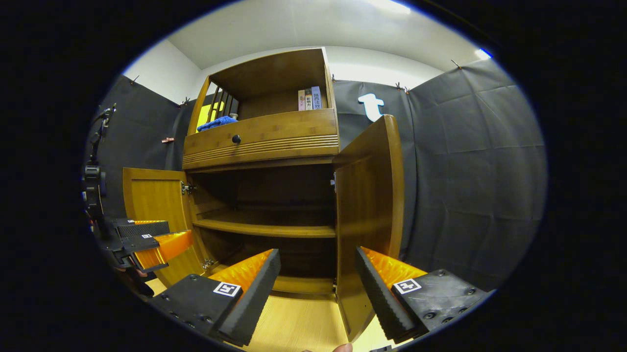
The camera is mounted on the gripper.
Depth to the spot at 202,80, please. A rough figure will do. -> About 98 centimeters.
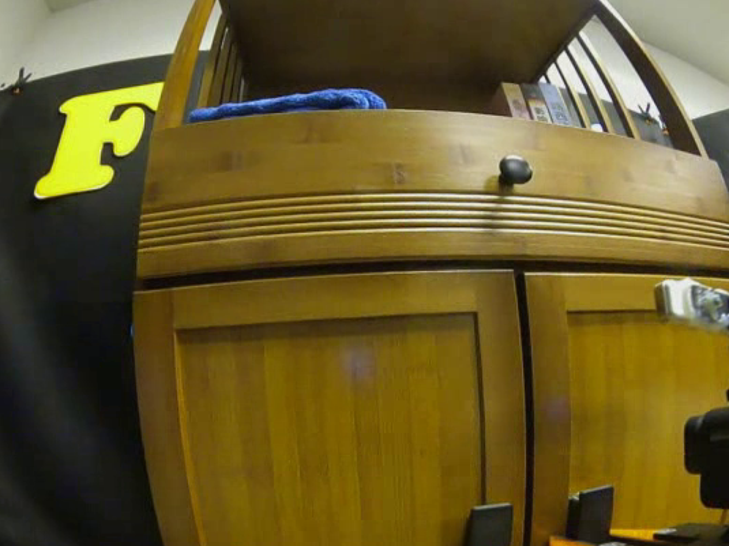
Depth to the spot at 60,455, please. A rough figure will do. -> About 58 centimeters.
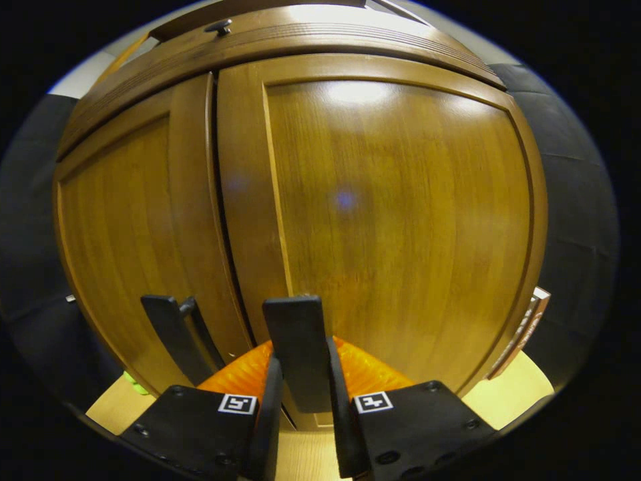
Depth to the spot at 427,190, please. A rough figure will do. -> About 12 centimeters.
